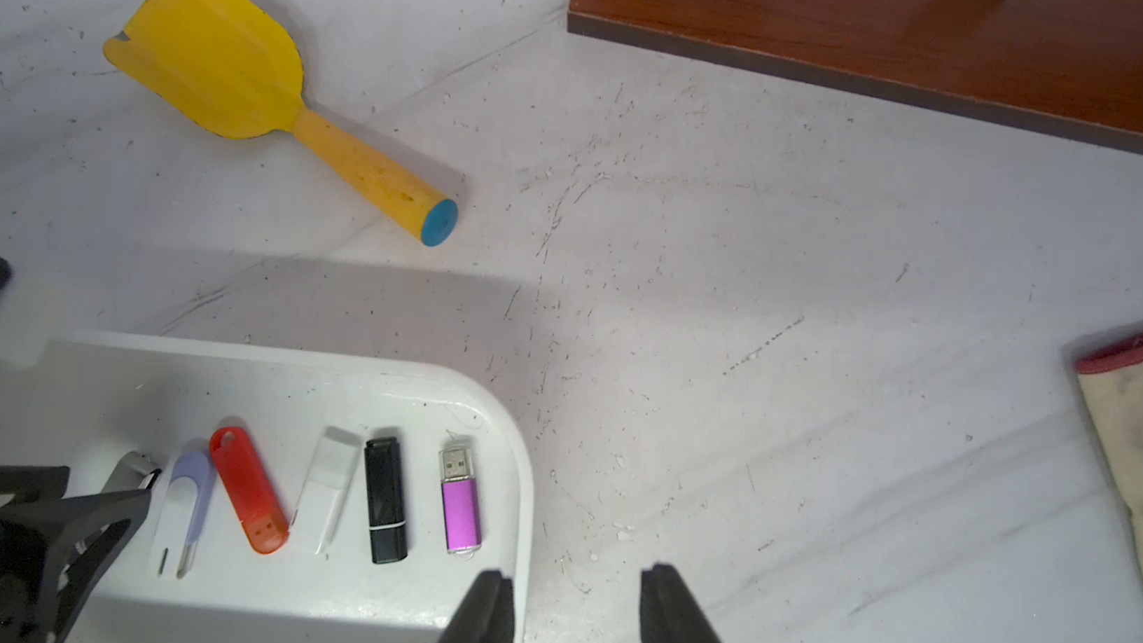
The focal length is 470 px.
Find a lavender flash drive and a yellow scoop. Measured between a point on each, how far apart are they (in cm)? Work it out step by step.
Lavender flash drive: at (458, 478), depth ≈ 24.6 cm
Yellow scoop: at (201, 46), depth ≈ 25.8 cm
Offset in the image plane ≈ 26.1 cm
Depth offset = 25.8 - 24.6 = 1.2 cm
Straight-line distance = √(offset in the image plane² + depth offset²) = √(26.1² + 1.2²) = 26.1 cm
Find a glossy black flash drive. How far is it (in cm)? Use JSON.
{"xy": [383, 449], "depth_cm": 24.1}
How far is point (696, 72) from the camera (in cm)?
27.4
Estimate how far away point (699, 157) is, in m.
0.270
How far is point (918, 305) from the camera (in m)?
0.263
